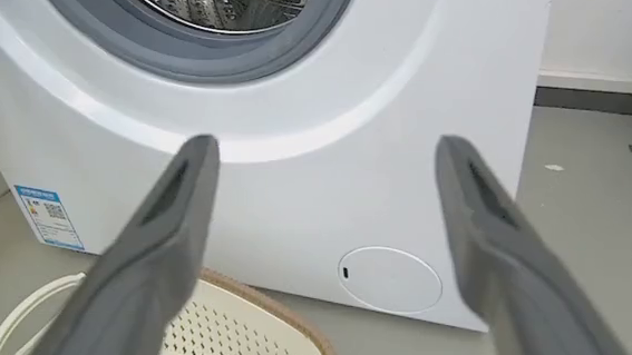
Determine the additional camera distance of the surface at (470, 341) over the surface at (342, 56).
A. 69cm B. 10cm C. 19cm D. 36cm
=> C. 19cm
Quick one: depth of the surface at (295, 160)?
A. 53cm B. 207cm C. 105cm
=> A. 53cm
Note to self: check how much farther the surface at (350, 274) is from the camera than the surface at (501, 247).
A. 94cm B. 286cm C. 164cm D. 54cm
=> D. 54cm
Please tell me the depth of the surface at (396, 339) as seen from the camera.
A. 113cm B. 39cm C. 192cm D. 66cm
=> D. 66cm
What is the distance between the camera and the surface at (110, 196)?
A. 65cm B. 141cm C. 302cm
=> A. 65cm
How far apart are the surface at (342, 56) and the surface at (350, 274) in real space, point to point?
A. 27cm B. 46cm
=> A. 27cm
